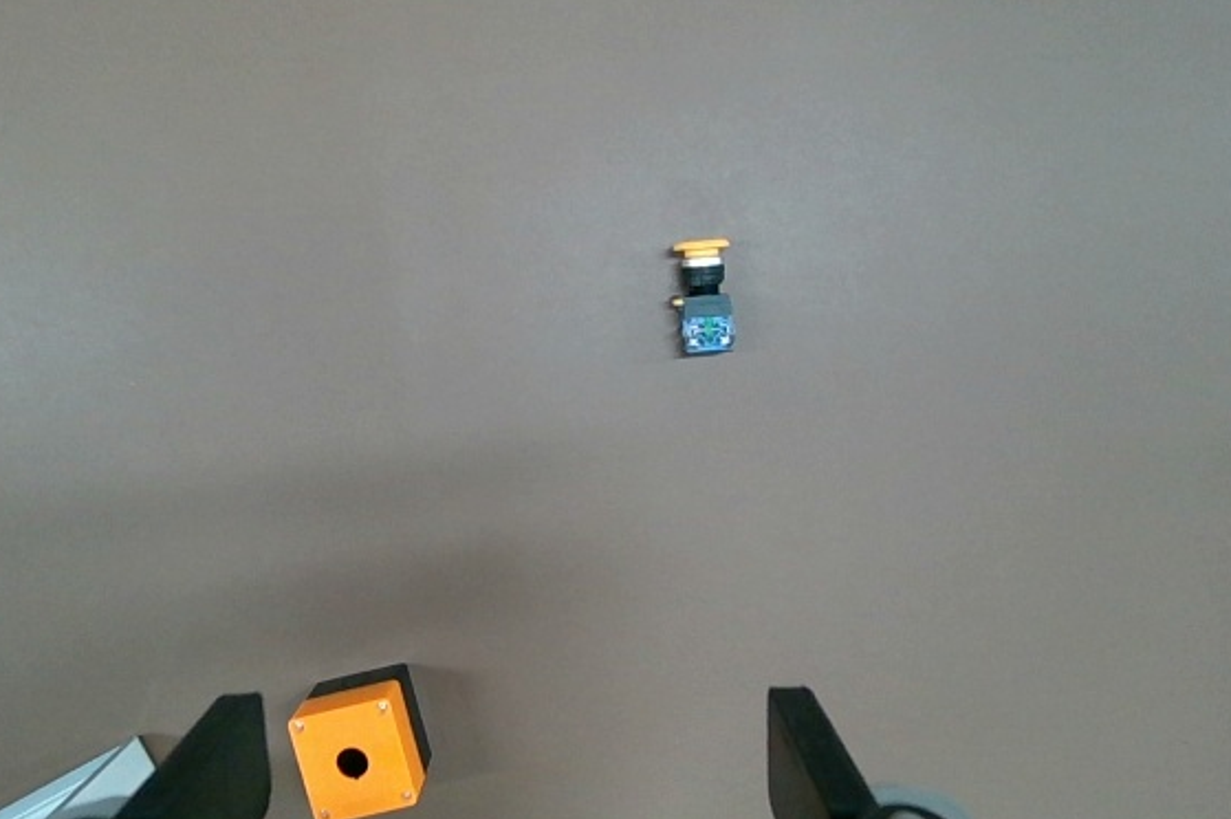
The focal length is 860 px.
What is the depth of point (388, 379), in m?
0.61
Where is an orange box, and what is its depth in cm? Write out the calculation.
Position in the image: (355, 732)
Edges: (344, 676), (376, 813)
Size in the image = sqrt((376 - 344)^2 + (813 - 676)^2) = 141 px
True size ≈ 9.8 cm
Distance from the camera = focal length * true size / size in the image = 860 * 9.8 / 141 = 59.8 cm
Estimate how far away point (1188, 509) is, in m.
0.61
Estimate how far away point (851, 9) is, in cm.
58.6
